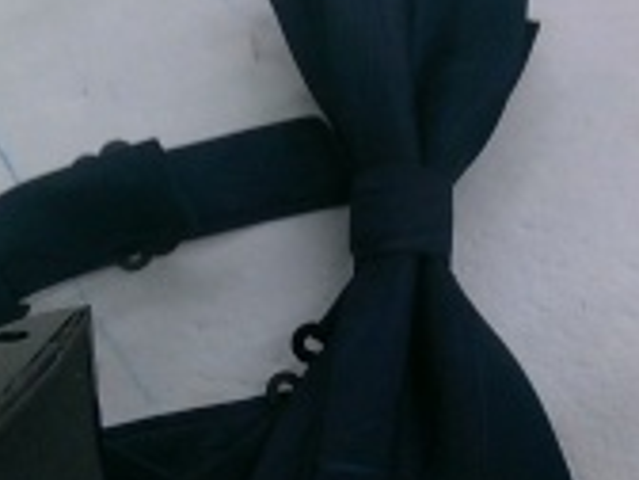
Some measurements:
| depth to point (252, 24) | 17.4 cm |
| depth reading for point (20, 455) | 7.6 cm |
| more distant: point (142, 329) or point (13, 36) | point (13, 36) |
| sensor-to-point (549, 131) distance | 16.4 cm |
| point (583, 180) distance from viewpoint | 16.0 cm |
| point (211, 382) depth estimate | 14.4 cm |
